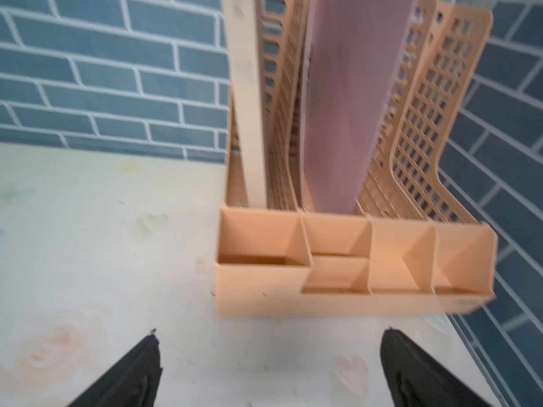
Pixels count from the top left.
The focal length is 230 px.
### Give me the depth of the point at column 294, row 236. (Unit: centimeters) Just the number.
25.9

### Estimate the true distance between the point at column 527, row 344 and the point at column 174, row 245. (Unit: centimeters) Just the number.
45.8

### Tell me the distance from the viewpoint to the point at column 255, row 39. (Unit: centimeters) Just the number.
15.7

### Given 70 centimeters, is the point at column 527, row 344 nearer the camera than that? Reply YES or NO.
YES

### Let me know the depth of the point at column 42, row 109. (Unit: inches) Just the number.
15.5

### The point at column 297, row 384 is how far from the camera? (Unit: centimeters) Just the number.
21.8

